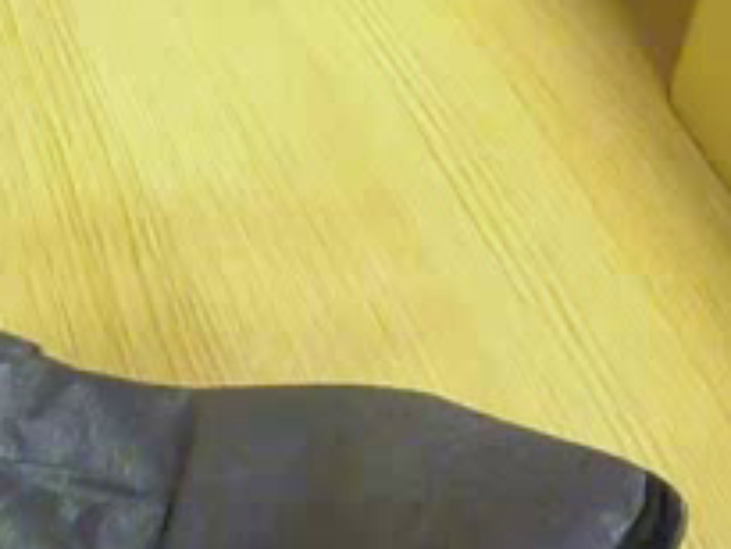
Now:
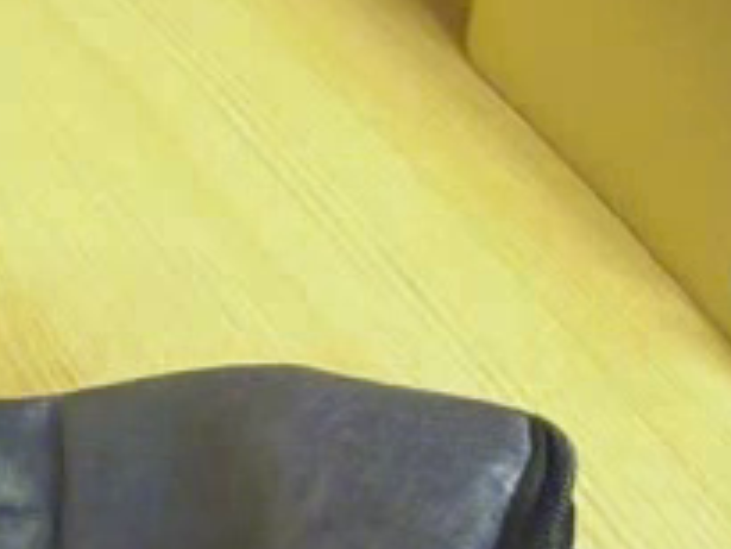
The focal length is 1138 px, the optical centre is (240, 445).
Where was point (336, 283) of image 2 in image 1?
[498, 308]
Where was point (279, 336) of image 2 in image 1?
[425, 352]
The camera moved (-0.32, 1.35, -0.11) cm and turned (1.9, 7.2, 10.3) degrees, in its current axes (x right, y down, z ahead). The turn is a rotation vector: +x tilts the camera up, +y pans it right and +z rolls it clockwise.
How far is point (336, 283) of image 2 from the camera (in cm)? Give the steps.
Same point in image 1: (498, 308)
Lens distortion: too large to triangulate
Depth ≈ 41.0 cm
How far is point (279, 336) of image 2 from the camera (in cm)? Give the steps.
Same point in image 1: (425, 352)
Lens distortion: too large to triangulate
Depth ≈ 39.9 cm
